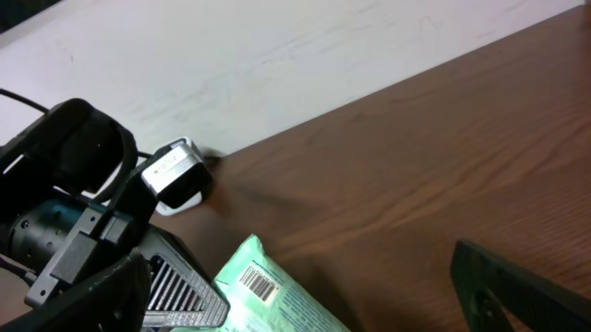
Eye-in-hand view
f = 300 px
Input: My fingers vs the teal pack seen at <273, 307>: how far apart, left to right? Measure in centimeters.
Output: Around 1.3 centimeters to the left.
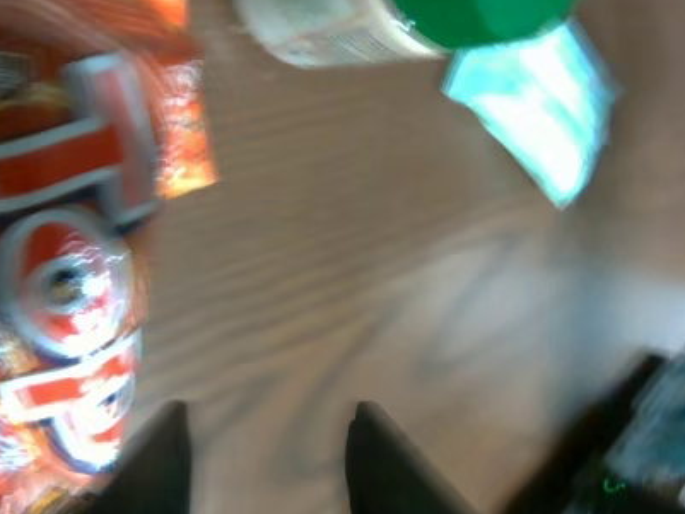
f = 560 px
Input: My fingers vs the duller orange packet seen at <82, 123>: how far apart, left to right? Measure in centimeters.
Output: Around 3.5 centimeters to the left.
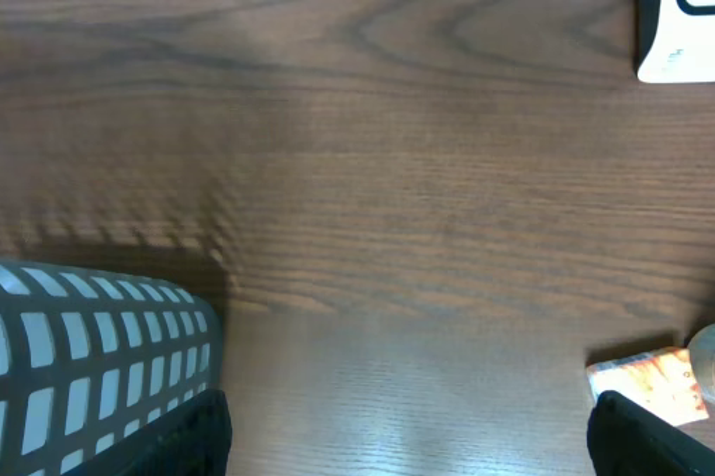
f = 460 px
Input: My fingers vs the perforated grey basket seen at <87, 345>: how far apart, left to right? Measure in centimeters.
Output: Around 15.8 centimeters to the left.
